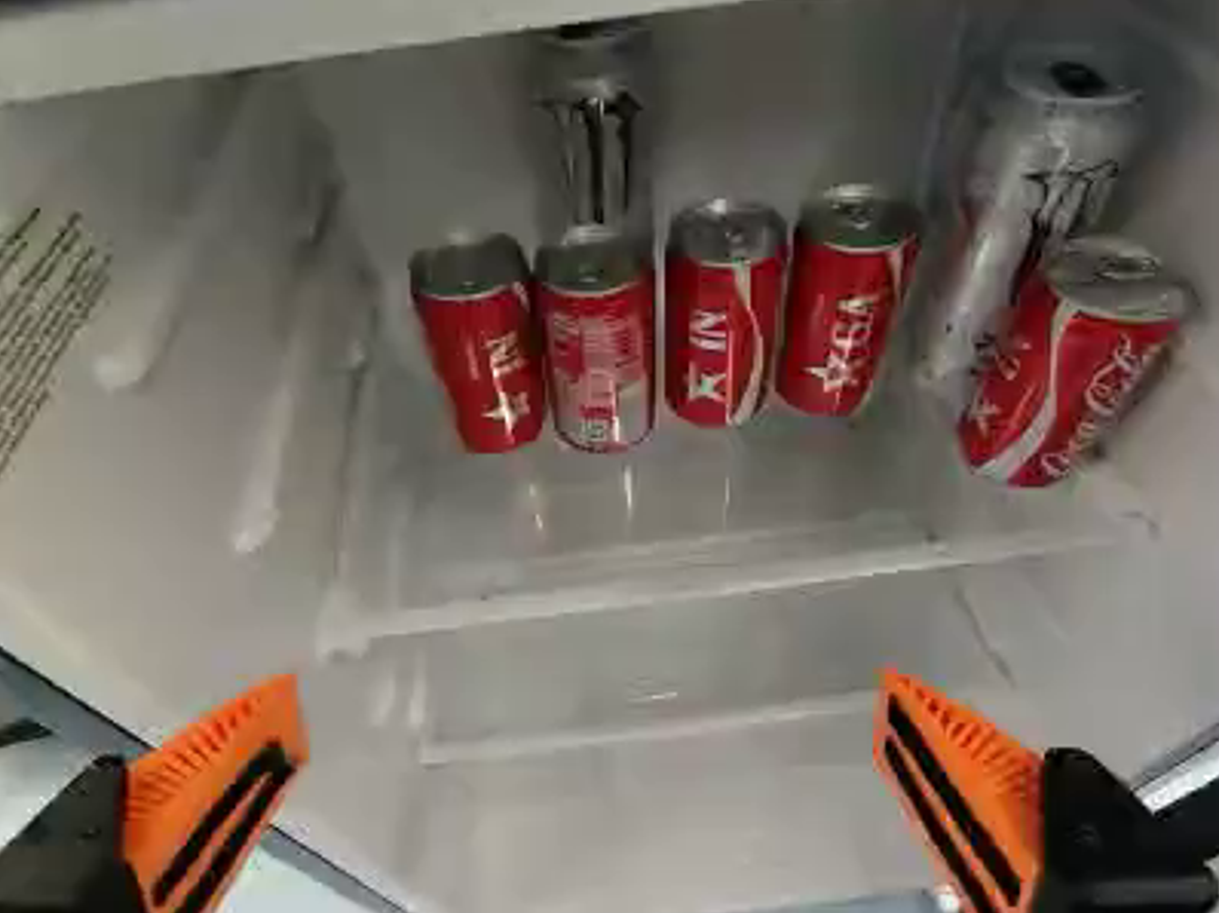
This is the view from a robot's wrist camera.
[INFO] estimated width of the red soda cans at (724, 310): 6 centimetres
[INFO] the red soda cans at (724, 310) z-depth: 34 centimetres
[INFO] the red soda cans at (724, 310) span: 11 centimetres
